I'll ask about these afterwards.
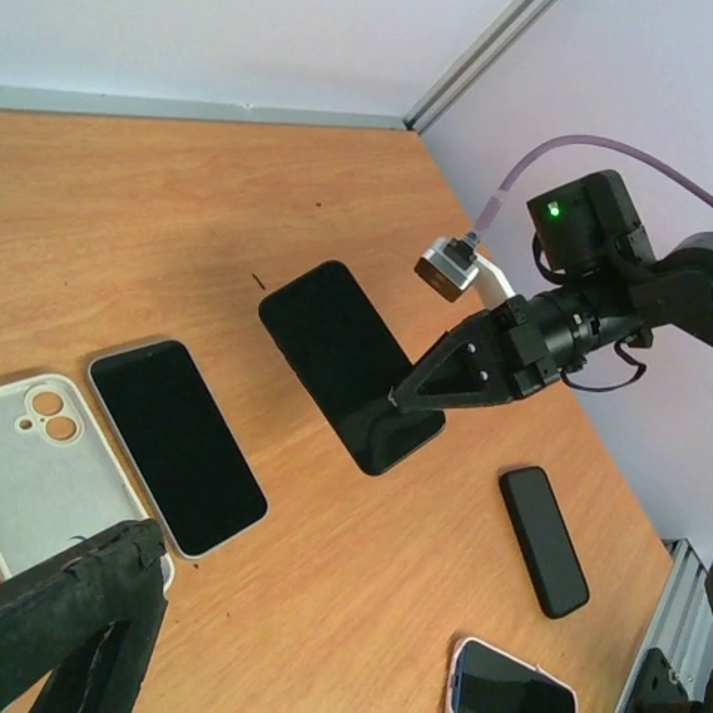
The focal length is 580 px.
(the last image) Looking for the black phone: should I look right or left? left
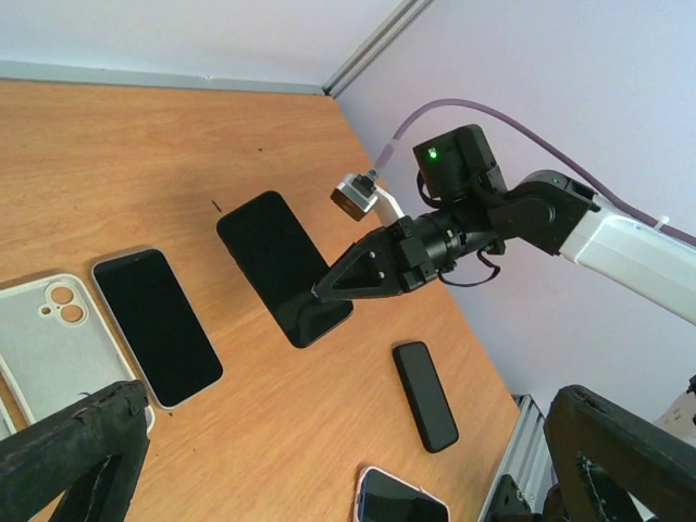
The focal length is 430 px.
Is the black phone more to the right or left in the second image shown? left
